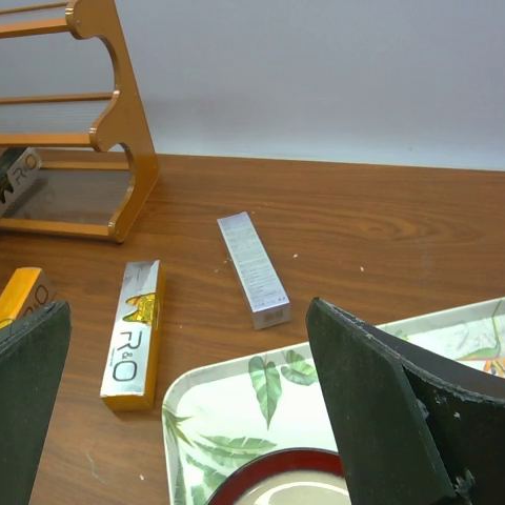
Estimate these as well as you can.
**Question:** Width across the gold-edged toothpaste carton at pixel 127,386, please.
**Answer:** 53 millimetres

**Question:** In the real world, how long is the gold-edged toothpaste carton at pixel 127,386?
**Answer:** 185 millimetres

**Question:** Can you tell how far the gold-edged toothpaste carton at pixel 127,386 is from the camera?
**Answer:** 425 millimetres

